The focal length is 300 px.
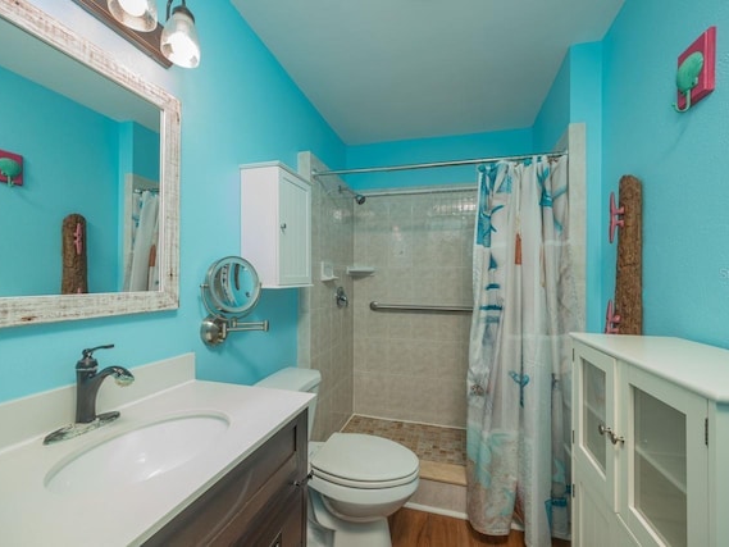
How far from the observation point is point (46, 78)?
2.46ft

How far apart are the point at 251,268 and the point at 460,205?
180 centimetres

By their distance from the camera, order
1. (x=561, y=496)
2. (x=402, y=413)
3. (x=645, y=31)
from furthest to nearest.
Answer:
(x=402, y=413) → (x=561, y=496) → (x=645, y=31)

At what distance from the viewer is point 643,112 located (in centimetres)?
111

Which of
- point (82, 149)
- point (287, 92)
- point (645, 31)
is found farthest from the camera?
point (287, 92)

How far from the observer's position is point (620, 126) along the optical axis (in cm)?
127

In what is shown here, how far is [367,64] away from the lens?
5.54 feet

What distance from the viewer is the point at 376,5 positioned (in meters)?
1.30

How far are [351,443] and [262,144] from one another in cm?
155

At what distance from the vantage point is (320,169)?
2.05 metres

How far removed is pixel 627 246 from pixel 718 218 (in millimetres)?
379

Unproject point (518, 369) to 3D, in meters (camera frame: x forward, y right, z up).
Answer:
(1.49, 0.77, -0.48)

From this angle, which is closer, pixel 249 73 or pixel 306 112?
pixel 249 73

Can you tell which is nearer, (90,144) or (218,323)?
(90,144)

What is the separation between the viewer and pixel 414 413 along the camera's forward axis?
257 cm

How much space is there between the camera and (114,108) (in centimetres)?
89

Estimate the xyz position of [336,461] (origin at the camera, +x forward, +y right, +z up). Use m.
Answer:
(1.32, -0.12, -0.82)

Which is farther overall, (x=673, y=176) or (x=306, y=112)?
(x=306, y=112)

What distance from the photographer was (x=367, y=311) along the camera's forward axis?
8.82ft

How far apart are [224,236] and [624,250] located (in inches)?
63.8

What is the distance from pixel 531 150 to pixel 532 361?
169cm

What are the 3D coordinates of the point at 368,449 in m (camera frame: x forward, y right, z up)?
(1.43, 0.02, -0.83)

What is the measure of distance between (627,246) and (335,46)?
1.63m
